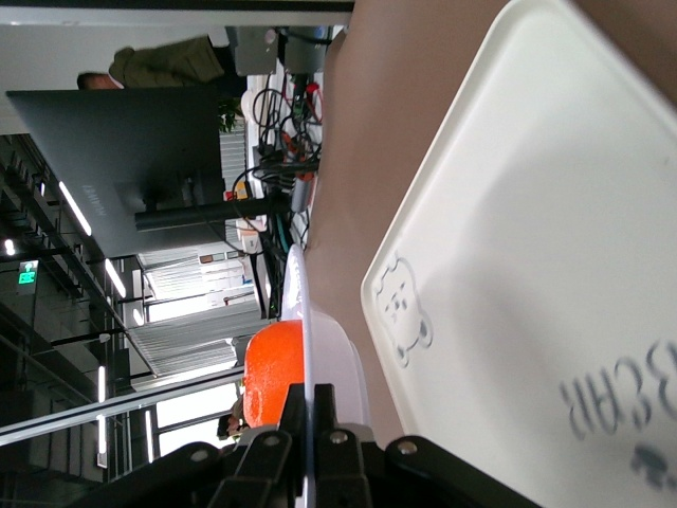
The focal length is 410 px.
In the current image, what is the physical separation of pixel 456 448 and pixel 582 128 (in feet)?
0.94

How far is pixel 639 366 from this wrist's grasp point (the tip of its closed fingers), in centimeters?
15.2

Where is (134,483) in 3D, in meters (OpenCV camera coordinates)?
(-0.050, 0.055, 0.098)

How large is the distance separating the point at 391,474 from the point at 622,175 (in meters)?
0.17

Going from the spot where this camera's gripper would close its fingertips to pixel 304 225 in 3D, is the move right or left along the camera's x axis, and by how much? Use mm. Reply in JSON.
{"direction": "left", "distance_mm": 63}

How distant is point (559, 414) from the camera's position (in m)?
0.24

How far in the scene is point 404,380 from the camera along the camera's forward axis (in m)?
0.45

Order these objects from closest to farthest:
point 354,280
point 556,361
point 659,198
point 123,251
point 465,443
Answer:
point 659,198, point 556,361, point 465,443, point 354,280, point 123,251

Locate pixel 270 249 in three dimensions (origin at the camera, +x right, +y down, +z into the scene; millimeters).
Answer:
(-180, -16, 1041)

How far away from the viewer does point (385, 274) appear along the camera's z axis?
17.78 inches

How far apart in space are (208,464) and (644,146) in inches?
7.93

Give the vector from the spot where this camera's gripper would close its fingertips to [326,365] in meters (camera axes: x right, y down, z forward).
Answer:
(0.005, -0.014, 0.005)

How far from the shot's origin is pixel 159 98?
0.71m

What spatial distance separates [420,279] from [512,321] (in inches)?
4.68

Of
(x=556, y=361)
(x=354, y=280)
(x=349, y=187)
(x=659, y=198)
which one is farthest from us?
(x=354, y=280)

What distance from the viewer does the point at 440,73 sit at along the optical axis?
0.999 feet

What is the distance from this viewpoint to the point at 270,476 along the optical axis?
9.5cm

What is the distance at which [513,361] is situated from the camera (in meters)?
0.27

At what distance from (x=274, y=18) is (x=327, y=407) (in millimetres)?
366

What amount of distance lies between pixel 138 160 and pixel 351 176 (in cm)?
51.1

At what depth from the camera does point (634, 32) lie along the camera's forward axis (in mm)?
172

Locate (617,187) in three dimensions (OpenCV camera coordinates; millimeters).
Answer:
(126, -31, 185)

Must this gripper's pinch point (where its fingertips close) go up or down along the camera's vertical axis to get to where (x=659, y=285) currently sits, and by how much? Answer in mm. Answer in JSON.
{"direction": "up", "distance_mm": 47}

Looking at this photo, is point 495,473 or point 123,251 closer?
point 495,473

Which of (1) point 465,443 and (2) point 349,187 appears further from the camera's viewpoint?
(2) point 349,187

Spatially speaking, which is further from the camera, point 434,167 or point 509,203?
point 434,167

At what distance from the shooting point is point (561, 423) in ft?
0.79
